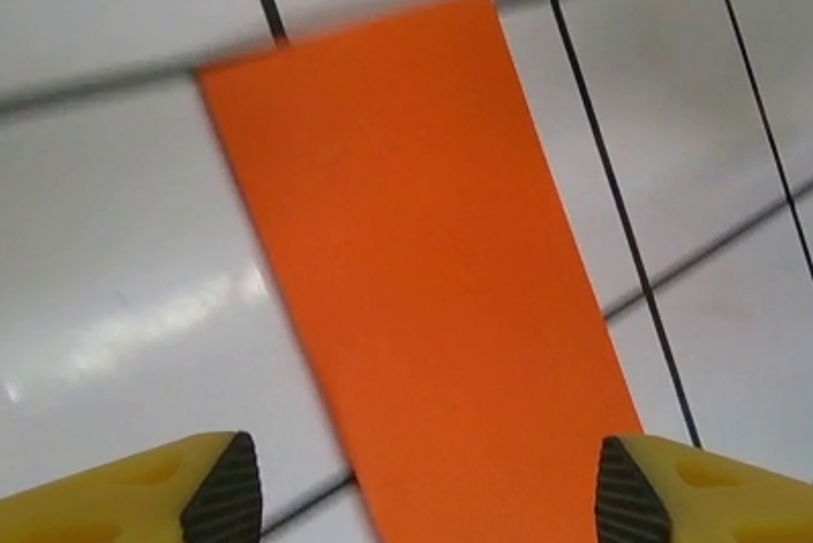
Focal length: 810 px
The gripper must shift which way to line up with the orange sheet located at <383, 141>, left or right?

Left, I think.

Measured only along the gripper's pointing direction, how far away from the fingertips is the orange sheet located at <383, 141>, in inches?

4.7 in along the approach axis.

